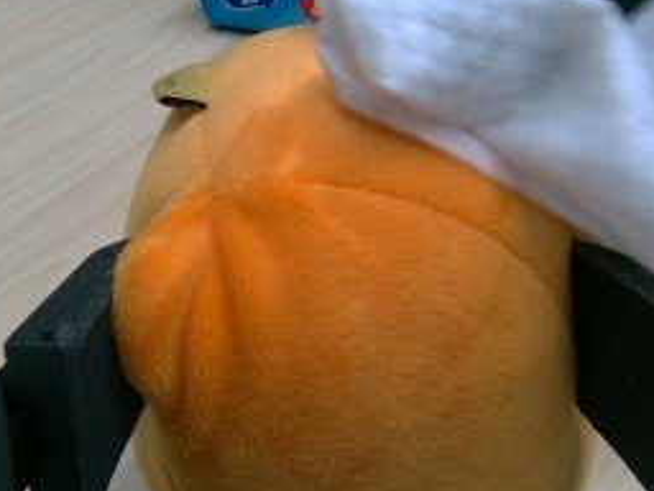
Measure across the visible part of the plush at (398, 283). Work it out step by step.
Actual size ≈ 6.2 cm
Endpoints: (116, 283), (568, 283)
Apparent size = 568 - 116 = 452 px
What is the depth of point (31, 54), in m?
0.327
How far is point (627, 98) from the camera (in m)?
0.067
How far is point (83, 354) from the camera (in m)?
0.068
